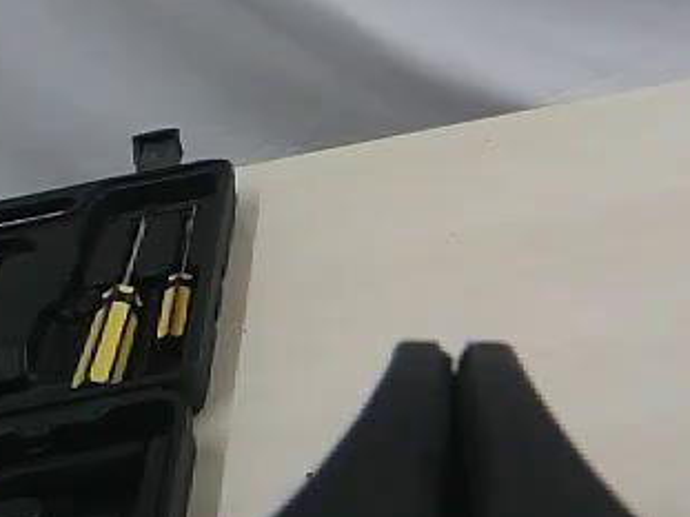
camera-nearest of point 342,185 and point 404,254: point 404,254
distance camera to point 433,489 (millimeters): 87
direct distance point 544,47–point 136,511 (millimeters): 530
camera depth of point 320,209 (millimeters): 625
depth to point 544,47 (millimeters): 812
point 136,511 observed depth (millimeters): 399
point 624,271 camera distance (millimeters): 501
